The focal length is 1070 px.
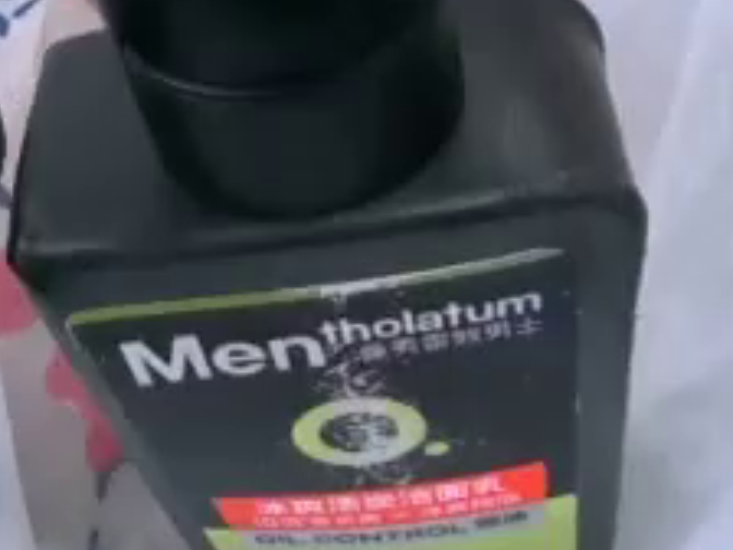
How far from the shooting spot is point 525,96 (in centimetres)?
11.3

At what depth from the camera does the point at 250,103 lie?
9.6 centimetres

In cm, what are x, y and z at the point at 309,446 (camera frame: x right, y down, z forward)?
(-0.7, 2.1, 13.7)

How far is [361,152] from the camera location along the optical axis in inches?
4.08

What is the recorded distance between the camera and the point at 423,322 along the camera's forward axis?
0.119 metres

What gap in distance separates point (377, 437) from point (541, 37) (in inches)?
2.09

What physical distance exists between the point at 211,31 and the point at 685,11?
13.3 cm

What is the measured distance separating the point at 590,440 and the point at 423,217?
4.9 centimetres

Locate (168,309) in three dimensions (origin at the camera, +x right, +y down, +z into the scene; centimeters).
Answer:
(-2.1, 0.3, 11.4)

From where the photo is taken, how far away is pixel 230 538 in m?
0.157

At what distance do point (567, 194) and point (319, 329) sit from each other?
3.0 centimetres

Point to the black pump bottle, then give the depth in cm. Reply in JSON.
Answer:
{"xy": [319, 237], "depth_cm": 10.9}

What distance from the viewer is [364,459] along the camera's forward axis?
14.1cm

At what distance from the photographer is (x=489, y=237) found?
11.0 centimetres

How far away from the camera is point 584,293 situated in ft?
0.385
